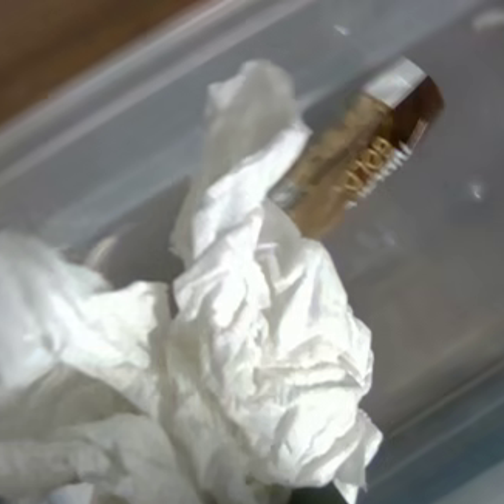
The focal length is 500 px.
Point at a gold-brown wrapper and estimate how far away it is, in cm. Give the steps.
Pixel: (360, 139)
Edge pixels: (336, 123), (387, 174)
Size in the image = sqrt((387 - 336)**2 + (174 - 123)**2) = 72 px
Actual size ~ 3.7 cm
Distance = focal length * actual size / size in the image = 500 * 3.7 / 72 = 25.7 cm
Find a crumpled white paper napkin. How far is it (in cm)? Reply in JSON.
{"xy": [200, 371], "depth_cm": 9.4}
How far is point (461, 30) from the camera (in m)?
0.267
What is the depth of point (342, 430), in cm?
9.2
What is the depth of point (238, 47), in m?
0.268
